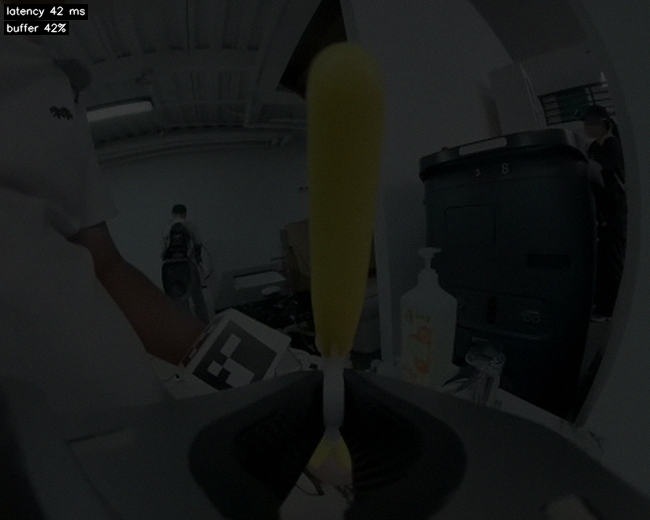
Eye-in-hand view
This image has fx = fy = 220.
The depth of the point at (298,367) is 182 mm.
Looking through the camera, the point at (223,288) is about 1286 mm away.
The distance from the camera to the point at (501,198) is 479 mm.
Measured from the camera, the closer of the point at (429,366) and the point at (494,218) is the point at (429,366).
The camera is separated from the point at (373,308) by 1229 mm.
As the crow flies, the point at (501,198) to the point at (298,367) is 640 mm.
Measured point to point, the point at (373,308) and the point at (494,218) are 848 mm apart.
